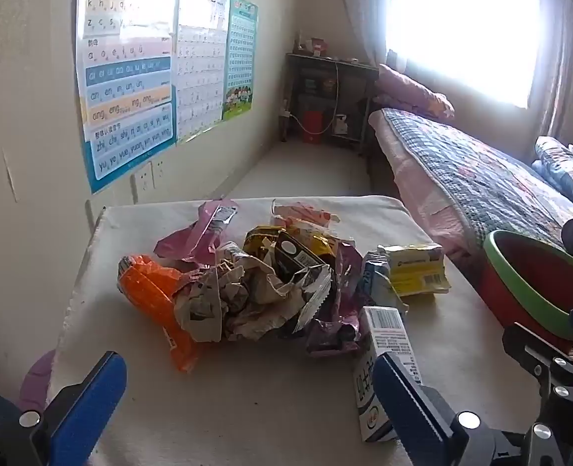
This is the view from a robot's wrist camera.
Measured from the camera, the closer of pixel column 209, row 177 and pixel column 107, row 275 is pixel column 107, row 275.
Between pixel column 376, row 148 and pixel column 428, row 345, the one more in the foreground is pixel column 428, row 345.
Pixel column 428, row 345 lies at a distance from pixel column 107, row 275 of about 1.2 ft.
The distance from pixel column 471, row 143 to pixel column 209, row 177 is 4.8 ft.
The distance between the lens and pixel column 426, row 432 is 0.2 ft.
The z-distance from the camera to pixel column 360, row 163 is 7.2 ft.
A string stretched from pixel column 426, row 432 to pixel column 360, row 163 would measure 7.5 ft.
